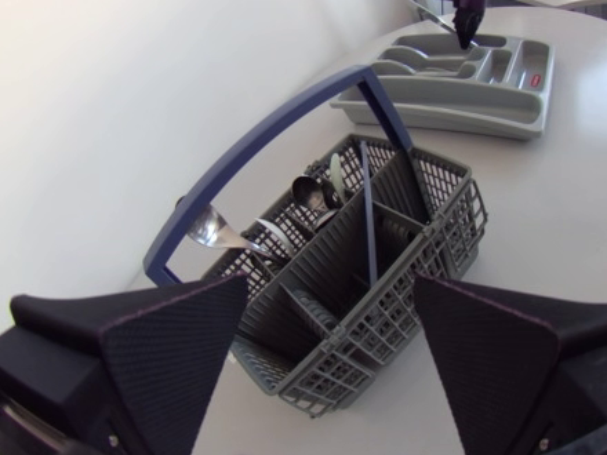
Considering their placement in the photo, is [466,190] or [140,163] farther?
[140,163]

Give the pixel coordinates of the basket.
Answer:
(363,257)

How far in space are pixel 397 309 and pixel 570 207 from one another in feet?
0.760

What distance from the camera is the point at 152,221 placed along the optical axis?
63.7 centimetres

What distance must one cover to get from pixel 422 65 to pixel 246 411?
656 millimetres

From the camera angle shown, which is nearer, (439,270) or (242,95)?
(439,270)

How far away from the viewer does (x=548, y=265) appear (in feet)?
0.766

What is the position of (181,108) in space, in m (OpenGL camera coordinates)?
(-0.273, 0.255, -0.616)

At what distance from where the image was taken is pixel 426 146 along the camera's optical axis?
16.45 inches

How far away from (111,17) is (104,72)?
0.397 feet

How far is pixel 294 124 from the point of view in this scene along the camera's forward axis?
66.2 centimetres

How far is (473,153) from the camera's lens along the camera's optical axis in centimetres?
36.3

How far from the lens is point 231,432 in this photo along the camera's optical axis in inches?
11.70

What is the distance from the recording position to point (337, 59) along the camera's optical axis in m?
0.873

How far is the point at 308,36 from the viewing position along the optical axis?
779 mm

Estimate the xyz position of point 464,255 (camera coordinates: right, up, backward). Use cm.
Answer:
(14.1, -2.7, -25.0)

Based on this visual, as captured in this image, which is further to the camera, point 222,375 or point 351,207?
point 222,375

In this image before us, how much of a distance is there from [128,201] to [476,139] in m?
0.653
